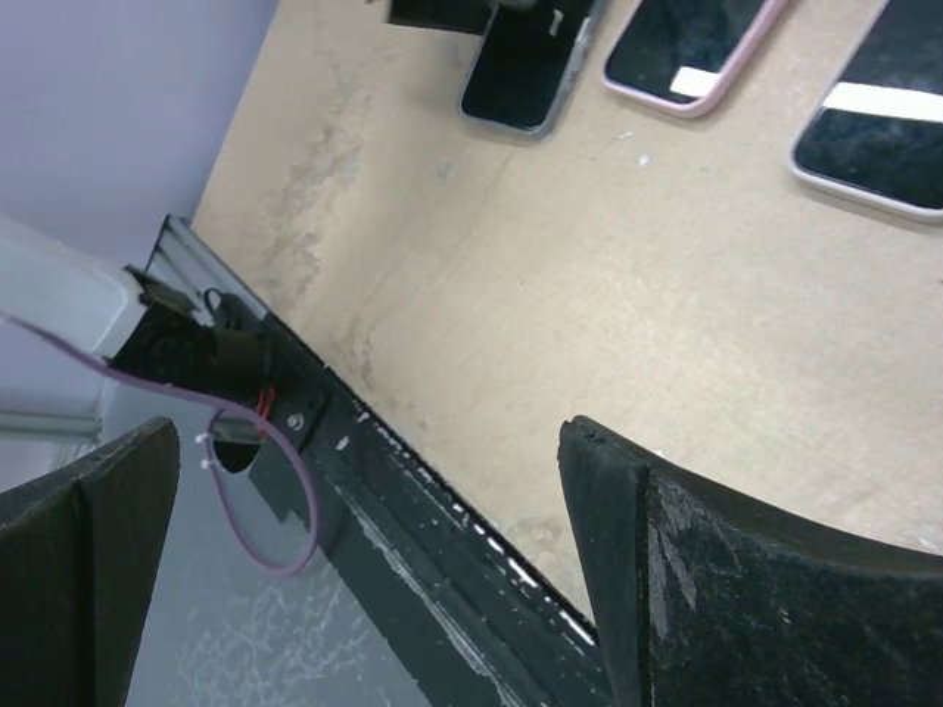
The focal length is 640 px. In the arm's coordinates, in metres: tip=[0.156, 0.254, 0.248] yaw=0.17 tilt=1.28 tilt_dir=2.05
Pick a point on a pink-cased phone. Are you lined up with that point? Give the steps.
Pink-cased phone: pixel (709, 81)
Spot straight below the gripper: (724, 478)
Offset right in the image ≈ 0.025 m, after correcting for the viewing angle (in raw pixels, the point is left of the landing spot)
Offset up in the image ≈ 0.201 m
Image right, in the arm's axes = (cos(yaw), sin(yaw)) = (cos(0.17), sin(0.17)) = (0.986, 0.169)
Image up, in the arm's axes = (-sin(yaw), cos(yaw)) = (-0.169, 0.986)
Move = offset right × image right + offset up × image up = 0.025 × (0.986, 0.169) + 0.201 × (-0.169, 0.986) = (-0.009, 0.202) m
Target = tip + move = (0.156, 0.254) + (-0.009, 0.202) = (0.147, 0.456) m
Length of the move = √((-0.009)² + 0.202²) = 0.202 m
Lined up (within 0.02 m)? 0.202 ≥ 0.02, so no
